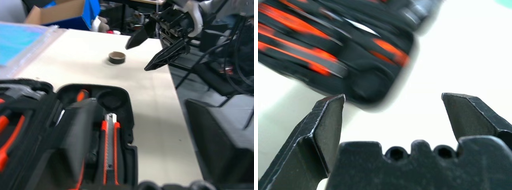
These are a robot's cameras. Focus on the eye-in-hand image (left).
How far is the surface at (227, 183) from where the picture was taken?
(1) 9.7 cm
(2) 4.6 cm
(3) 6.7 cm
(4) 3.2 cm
3

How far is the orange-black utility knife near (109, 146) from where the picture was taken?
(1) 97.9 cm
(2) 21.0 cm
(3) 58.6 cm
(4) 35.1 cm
2

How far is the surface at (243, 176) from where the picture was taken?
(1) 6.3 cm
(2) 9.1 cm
1

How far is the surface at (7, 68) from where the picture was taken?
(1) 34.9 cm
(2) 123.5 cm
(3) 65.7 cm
1

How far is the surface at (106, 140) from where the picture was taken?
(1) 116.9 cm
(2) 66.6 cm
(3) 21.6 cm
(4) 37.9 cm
3

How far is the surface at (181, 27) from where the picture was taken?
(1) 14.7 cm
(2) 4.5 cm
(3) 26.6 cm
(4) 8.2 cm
3

